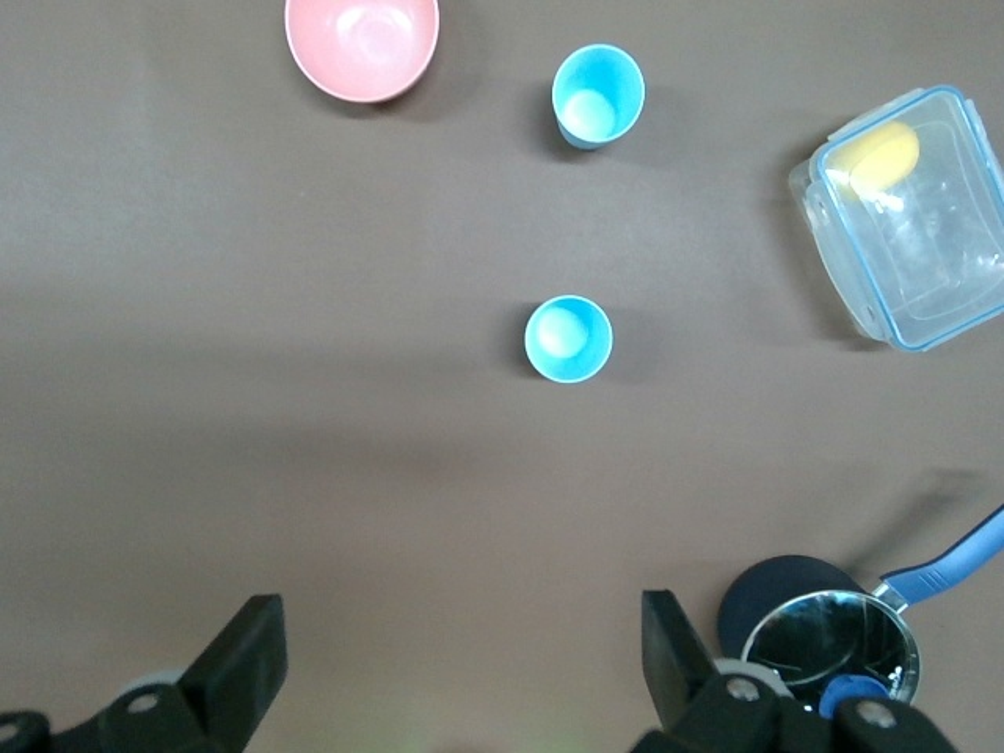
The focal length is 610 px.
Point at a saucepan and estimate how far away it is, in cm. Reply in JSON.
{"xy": [814, 637], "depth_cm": 57.5}
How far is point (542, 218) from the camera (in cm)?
59.7
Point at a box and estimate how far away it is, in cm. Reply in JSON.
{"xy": [910, 220], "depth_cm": 52.9}
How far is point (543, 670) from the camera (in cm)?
67.9
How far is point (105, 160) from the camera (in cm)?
59.4
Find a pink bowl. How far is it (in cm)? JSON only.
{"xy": [360, 46], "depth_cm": 56.6}
